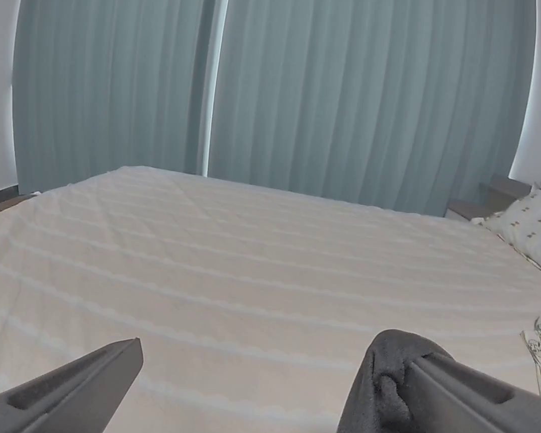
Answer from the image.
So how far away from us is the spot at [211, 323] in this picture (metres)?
0.337 m

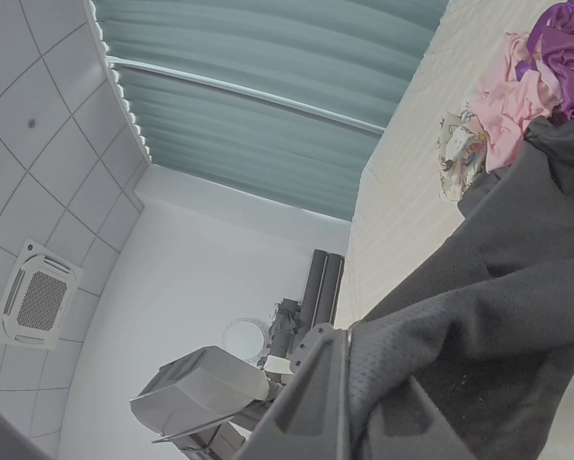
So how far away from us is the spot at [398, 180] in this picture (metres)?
1.019 m

